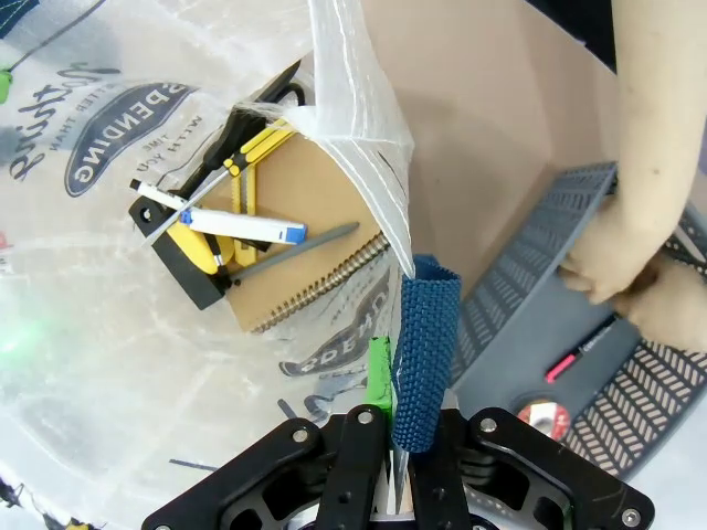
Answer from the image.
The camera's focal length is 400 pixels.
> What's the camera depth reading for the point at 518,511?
84 millimeters
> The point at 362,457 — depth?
87 millimeters
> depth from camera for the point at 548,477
75 millimeters
